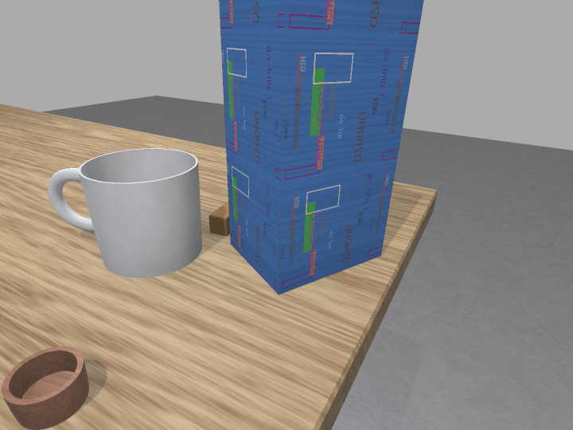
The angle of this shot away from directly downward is 64°.
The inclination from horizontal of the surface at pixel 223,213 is 2°.
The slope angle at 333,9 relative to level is 90°.
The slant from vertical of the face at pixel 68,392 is 0°.
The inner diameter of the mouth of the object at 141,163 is 7.7 cm.
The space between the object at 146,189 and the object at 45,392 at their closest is 8.0 cm.
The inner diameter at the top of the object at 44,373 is 2.6 cm.
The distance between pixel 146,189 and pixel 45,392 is 11.9 cm.
